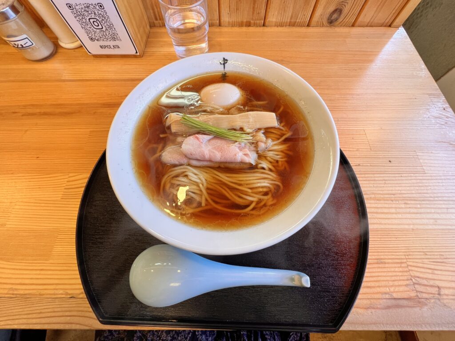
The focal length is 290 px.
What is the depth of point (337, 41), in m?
0.42
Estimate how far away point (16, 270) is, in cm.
26.6
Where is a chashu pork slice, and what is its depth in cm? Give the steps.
Location: (210, 153)
Edges: (163, 151), (257, 155)
Size in the image = √((257 − 163)² + (155 − 151)²) = 94 px
True size ≈ 9.6 cm
Distance = focal length × true size / size in the image = 290 × 9.6 / 94 = 29.6 cm
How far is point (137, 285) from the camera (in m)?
0.23
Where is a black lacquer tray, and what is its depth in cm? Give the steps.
Location: (240, 304)
Edges: (78, 263), (362, 270)
Size in the image = √((362 − 78)² + (270 − 263)²) = 284 px
True size ≈ 25.0 cm
Distance = focal length × true size / size in the image = 290 × 25.0 / 284 = 25.5 cm
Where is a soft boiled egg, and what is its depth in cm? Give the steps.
Location: (222, 95)
Edges: (200, 93), (243, 97)
Size in the image = √((243 − 200)² + (97 − 93)²) = 43 px
True size ≈ 5.0 cm
Distance = focal length × true size / size in the image = 290 × 5.0 / 43 = 33.7 cm
